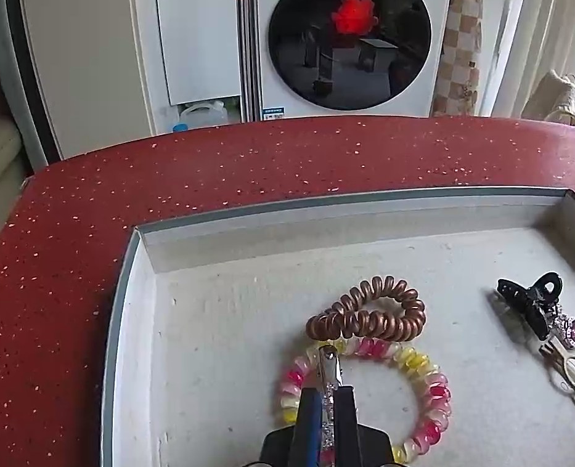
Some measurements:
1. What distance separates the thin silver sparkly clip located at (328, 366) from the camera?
5.9 inches
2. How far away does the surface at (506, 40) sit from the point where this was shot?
45.3 inches
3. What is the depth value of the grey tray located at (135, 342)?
6.4 inches
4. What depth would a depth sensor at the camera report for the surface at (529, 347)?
6.3 inches
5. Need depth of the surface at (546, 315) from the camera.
6.3 inches
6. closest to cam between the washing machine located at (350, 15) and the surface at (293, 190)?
the surface at (293, 190)
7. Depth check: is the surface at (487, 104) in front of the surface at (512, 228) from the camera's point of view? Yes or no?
no
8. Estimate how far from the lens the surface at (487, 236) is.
9.0 inches
